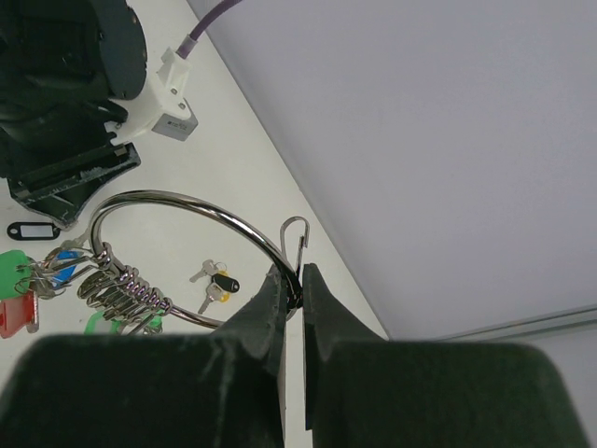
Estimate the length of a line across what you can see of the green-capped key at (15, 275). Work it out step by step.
Real size ≈ 2.1 cm
Opposite edges: (15, 250), (15, 297)
Size in pixels = 297 − 250 = 47 px
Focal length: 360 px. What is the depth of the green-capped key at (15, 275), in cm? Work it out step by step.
Distance = focal length × real size / size in pixels = 360 × 2.1 / 47 = 16.1 cm
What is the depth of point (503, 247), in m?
0.681
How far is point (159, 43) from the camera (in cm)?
66.5
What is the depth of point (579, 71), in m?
0.538
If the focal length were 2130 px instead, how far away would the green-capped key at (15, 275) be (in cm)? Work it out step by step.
Distance = focal length × real size / size in pixels = 2130 × 2.1 / 47 = 95.2 cm
